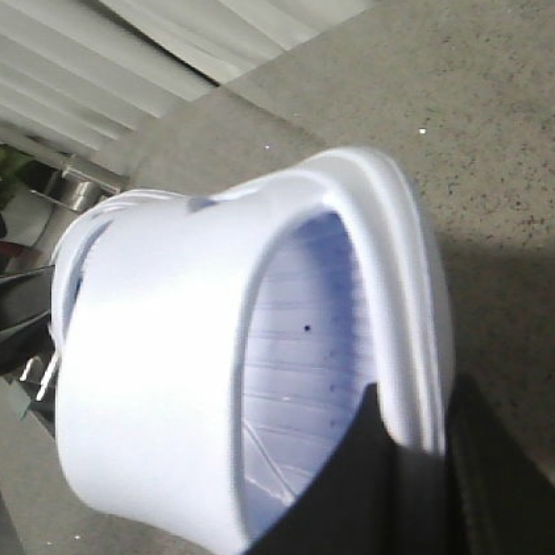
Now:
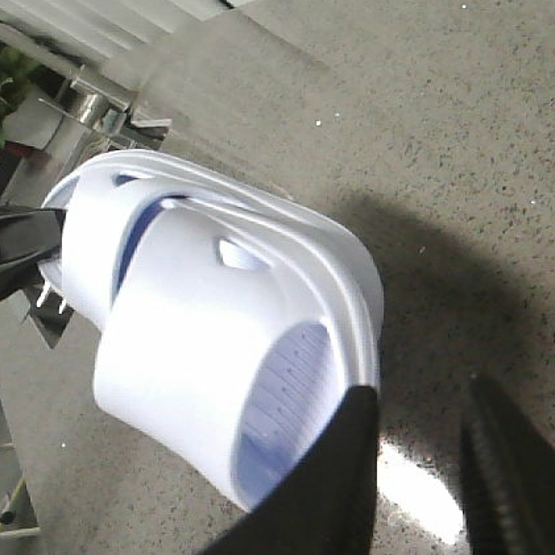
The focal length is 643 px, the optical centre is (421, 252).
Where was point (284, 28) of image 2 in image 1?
[274, 95]
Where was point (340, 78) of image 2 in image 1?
[337, 131]
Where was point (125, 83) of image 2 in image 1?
[116, 169]
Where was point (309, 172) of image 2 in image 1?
hidden
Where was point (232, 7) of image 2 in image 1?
[219, 85]
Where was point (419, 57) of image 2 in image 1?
[415, 99]
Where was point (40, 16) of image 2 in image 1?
[26, 116]
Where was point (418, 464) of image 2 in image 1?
hidden
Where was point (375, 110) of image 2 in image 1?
hidden
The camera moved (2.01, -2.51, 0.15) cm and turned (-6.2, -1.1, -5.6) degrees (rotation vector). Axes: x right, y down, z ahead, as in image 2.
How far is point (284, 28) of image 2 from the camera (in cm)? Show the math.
Match in image 1: (274, 95)
Lens distortion: small
Corrected for the turn = (274, 95) rotated by (6.2, 1.1, 5.6) degrees = (302, 6)
Disparity in y = 6 - 28 = -22 px
Pixels from centre = 6 - 252 = -246 px
Depth = (focal length * move down - pixels from centre * move ahead) / disparity = (643 * (-2.51) - (-246) * 0.15) / (-22) = (-1613.93 - (-36.9)) / (-22) = -1577.03 / (-22) = 71.7 cm
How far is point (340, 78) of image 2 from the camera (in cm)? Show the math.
Match in image 1: (337, 131)
Lens distortion: small
Corrected for the turn = (337, 131) rotated by (6.2, 1.1, 5.6) degrees = (363, 50)
Disparity in y = 50 - 78 = -28 px
Pixels from centre = 50 - 252 = -202 px
Depth = (focal length * move down - pixels from centre * move ahead) / disparity = (643 * (-2.51) - (-202) * 0.15) / (-28) = (-1613.93 - (-30.3)) / (-28) = -1583.63 / (-28) = 56.6 cm
